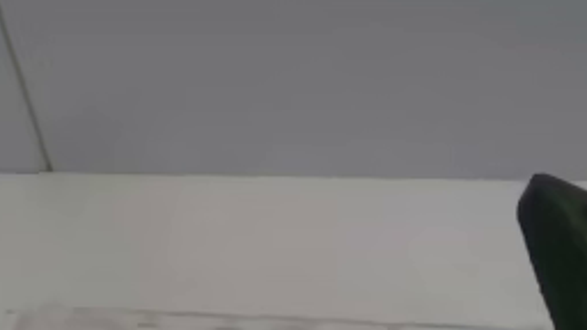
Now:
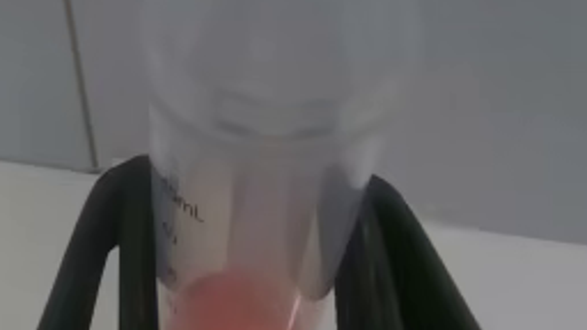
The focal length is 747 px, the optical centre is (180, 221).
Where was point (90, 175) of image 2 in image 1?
[42, 173]
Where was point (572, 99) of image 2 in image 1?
[410, 58]
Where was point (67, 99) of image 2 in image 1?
[13, 111]
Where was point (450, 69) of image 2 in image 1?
[311, 47]
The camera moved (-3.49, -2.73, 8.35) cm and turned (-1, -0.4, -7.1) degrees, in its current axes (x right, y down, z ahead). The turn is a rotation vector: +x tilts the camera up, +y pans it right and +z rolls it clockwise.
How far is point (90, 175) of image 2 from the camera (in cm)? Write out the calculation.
Same point in image 1: (42, 173)
Lens distortion: small
With the camera's turn undone = (42, 173) rotated by (1, 0.4, 7.1) degrees = (55, 144)
Parallax in x = 55 − 90 = -35 px
Pixels from centre = 55 − 180 = -125 px
Depth = (focal length × move right − pixels from centre × move ahead) / parallax = (747 × (-3.49) − (-125) × 8.35) / (-35) = (-2607.03 − (-1043.75)) / (-35) = -1563.28 / (-35) = 44.7 cm
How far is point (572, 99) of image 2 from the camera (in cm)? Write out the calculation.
Same point in image 1: (410, 58)
Lens distortion: small
With the camera's turn undone = (410, 58) rotated by (1, 0.4, 7.1) degrees = (436, 74)
Parallax in x = 436 − 572 = -136 px
Pixels from centre = 436 − 180 = 256 px
Depth = (focal length × move right − pixels from centre × move ahead) / parallax = (747 × (-3.49) − 256 × 8.35) / (-136) = (-2607.03 − 2137.6) / (-136) = -4744.63 / (-136) = 34.9 cm
